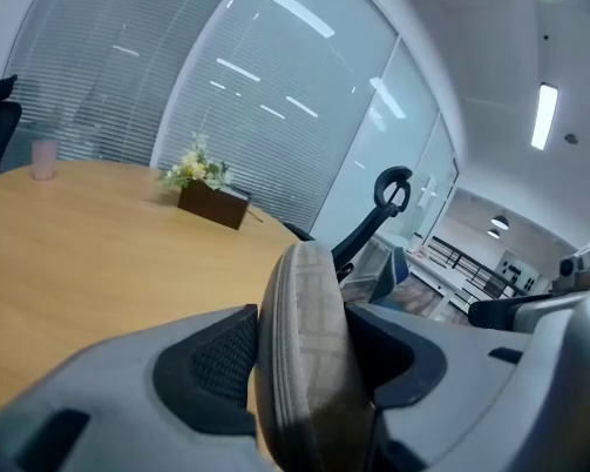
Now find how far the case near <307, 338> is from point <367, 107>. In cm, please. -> 143.6 cm.
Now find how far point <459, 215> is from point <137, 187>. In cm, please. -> 463.8 cm.
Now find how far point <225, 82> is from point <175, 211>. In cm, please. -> 67.4 cm.
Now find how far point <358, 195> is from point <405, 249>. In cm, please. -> 65.2 cm.
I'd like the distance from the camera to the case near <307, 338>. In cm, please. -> 7.6 cm.
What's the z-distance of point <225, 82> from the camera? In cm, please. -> 62.3 cm.
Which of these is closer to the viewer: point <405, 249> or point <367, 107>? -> Point <367, 107>.
